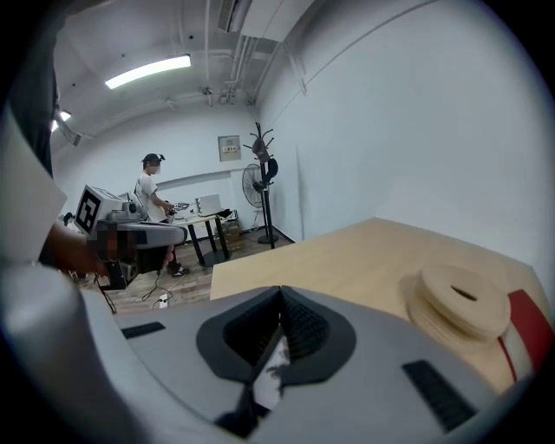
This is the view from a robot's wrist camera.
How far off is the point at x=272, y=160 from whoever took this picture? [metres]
1.365 m.
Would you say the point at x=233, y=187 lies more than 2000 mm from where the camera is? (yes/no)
Yes.
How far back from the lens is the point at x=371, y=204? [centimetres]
79.1 cm.
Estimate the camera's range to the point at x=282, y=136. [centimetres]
171.7 cm.
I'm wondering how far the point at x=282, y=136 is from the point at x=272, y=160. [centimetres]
69.4 cm.
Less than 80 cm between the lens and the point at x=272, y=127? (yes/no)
No.
